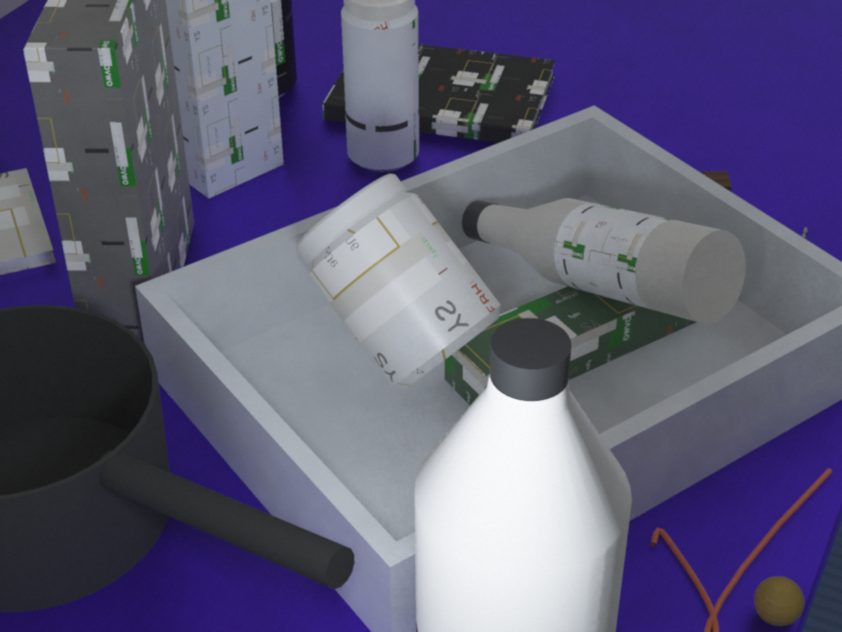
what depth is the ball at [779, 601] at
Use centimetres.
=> 80.0 cm
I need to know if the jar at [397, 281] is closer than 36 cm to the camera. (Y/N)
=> N
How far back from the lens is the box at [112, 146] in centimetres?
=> 90.3 cm
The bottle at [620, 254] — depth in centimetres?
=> 92.1 cm
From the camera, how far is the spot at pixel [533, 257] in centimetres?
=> 98.8 cm
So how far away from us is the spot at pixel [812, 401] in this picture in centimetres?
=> 94.4 cm
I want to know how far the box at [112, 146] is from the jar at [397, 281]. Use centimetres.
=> 20.4 cm
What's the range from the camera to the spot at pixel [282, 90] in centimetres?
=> 127.6 cm
